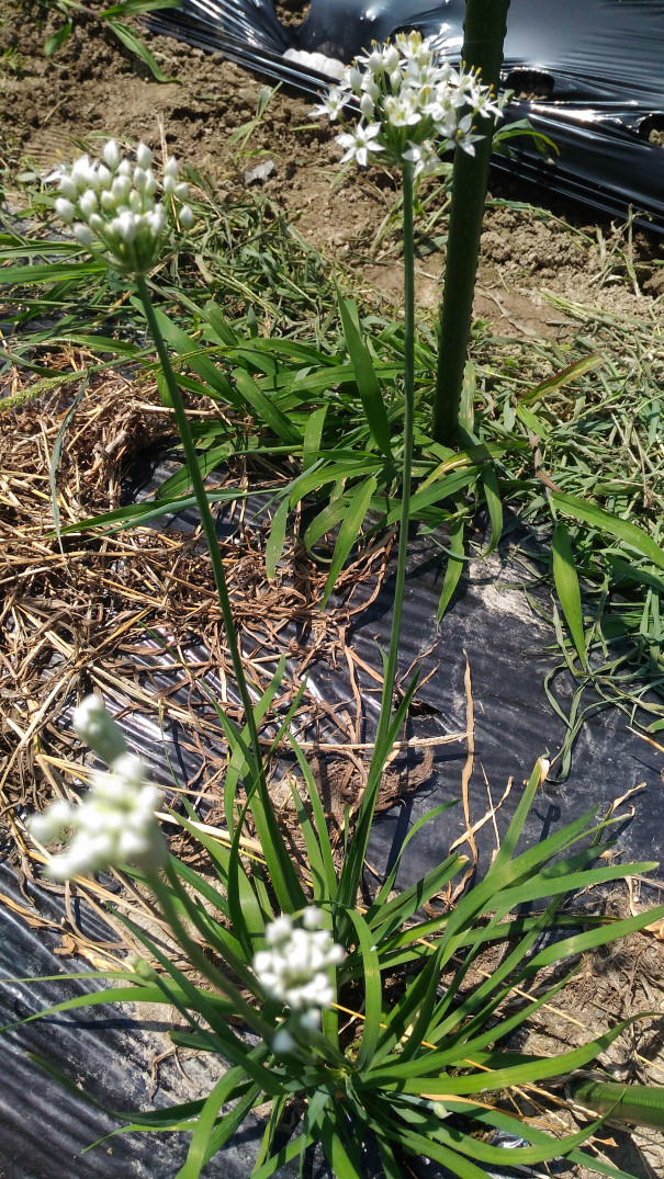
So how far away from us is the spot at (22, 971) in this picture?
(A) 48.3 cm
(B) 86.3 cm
A
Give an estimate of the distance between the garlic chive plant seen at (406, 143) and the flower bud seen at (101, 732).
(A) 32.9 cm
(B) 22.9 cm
B
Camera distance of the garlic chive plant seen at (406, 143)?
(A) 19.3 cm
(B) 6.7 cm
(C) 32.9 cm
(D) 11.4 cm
C
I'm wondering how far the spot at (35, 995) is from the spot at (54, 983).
1.0 cm
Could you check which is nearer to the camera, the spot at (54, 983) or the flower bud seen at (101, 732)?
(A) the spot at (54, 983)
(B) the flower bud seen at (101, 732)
B
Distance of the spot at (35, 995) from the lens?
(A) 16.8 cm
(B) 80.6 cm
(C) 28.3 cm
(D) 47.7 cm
D
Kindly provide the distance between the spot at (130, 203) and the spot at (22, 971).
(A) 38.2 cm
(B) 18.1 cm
A
